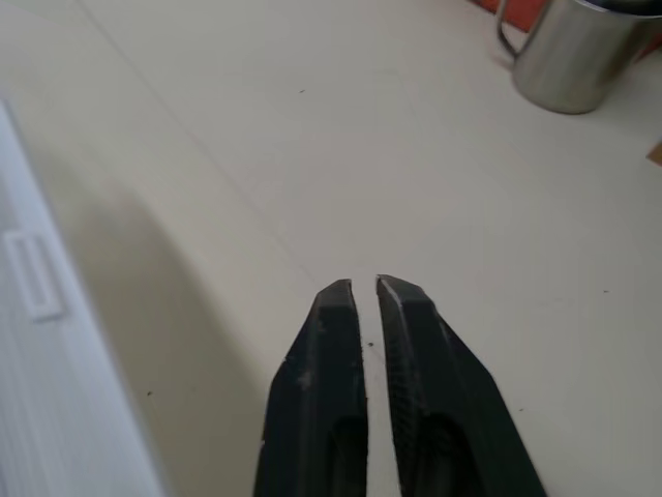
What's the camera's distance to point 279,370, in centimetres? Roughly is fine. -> 7 cm
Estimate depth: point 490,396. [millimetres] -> 64 mm
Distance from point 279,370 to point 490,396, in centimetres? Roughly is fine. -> 3 cm
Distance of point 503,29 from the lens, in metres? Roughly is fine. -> 0.37 m
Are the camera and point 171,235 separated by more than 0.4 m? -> no
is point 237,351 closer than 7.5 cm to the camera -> no
